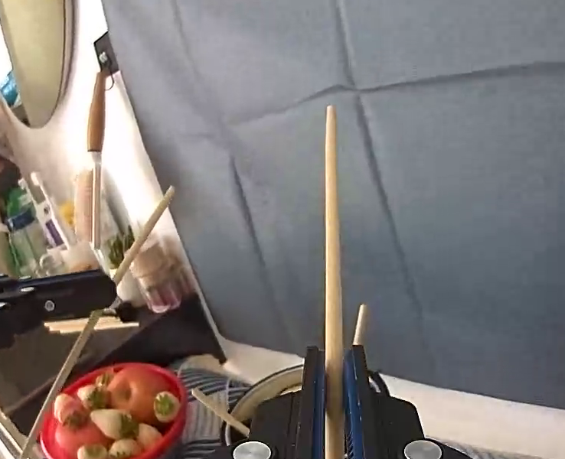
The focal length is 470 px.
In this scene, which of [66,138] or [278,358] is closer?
[278,358]

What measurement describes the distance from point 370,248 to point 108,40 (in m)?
0.480

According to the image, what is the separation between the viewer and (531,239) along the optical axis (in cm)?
31.8

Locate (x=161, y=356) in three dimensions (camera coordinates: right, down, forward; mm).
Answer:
(-185, 191, 681)

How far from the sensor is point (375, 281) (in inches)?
17.73

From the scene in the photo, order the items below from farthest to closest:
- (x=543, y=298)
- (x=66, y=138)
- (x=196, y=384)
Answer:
(x=66, y=138)
(x=196, y=384)
(x=543, y=298)

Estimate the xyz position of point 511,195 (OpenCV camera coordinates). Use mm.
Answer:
(167, -26, 316)

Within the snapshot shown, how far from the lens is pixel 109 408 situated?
459mm

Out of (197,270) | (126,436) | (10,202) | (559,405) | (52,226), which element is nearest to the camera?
(559,405)

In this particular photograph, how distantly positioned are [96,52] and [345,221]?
1.572 feet

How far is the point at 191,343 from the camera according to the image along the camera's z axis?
2.354 feet

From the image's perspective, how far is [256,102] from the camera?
45.8cm

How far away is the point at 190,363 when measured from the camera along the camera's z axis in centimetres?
66.7

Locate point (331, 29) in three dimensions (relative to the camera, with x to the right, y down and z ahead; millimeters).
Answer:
(38, -166, 364)

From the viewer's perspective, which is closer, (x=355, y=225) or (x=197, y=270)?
(x=355, y=225)

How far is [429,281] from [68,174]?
30.45 inches

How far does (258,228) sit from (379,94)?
238 millimetres

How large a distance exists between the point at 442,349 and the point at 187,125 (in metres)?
0.385

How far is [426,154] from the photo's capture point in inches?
13.90

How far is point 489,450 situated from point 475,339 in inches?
4.22

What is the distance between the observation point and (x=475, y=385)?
0.420 metres

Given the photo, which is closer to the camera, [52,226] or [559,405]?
[559,405]

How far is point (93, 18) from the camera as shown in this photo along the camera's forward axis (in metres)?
0.618
